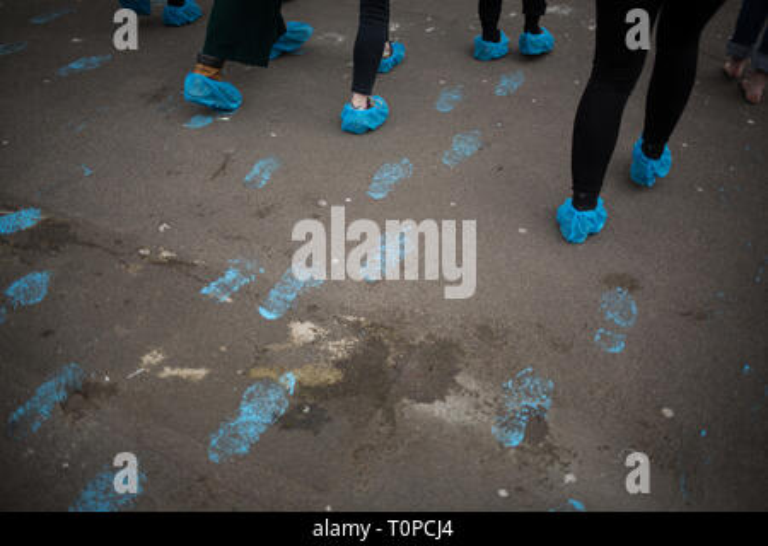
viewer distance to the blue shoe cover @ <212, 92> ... 2.53 m
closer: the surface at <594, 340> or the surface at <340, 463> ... the surface at <340, 463>
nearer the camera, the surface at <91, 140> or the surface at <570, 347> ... the surface at <570, 347>
